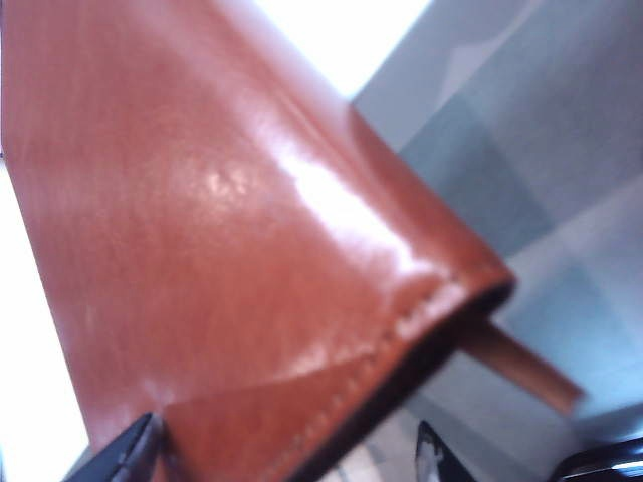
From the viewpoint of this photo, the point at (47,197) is 15.6 cm away.
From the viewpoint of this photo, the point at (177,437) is 9.6 cm away.
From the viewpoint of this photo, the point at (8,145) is 20.0 cm away.
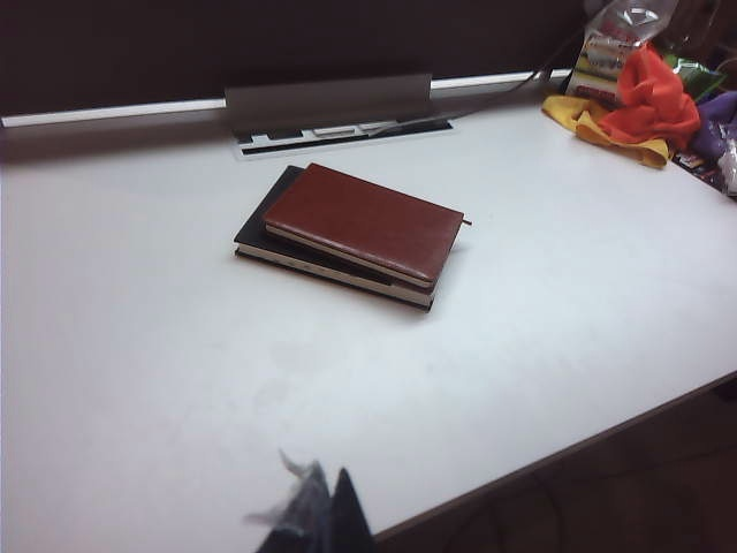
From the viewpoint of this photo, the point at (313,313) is 58.6 cm away.
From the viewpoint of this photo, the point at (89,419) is 46.5 cm away.
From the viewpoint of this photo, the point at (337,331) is 57.3 cm away.
